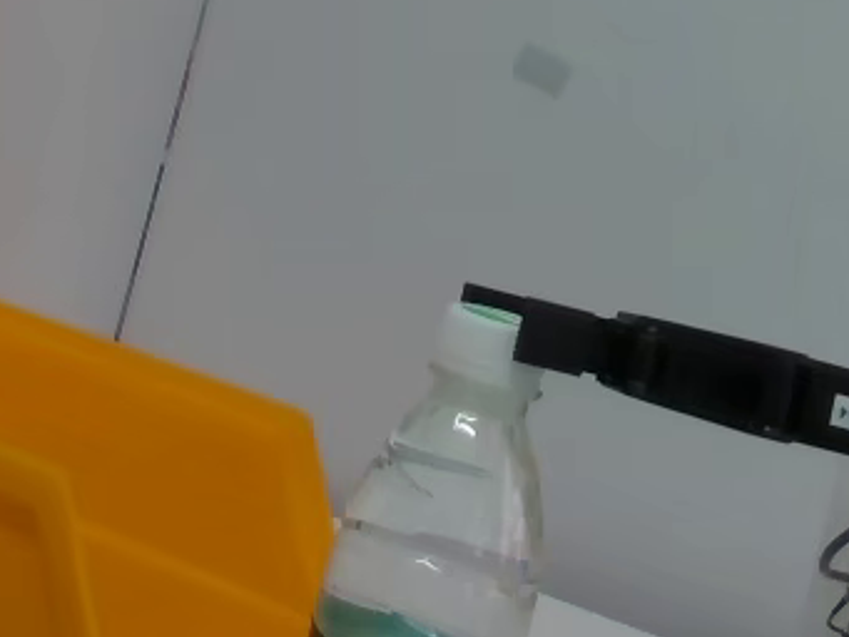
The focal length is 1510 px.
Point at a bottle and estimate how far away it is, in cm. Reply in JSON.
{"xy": [429, 590], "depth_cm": 40.4}
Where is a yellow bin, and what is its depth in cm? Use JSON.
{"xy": [130, 506], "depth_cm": 51.0}
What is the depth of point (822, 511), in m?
0.781
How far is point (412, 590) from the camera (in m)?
0.404
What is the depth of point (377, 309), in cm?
83.6
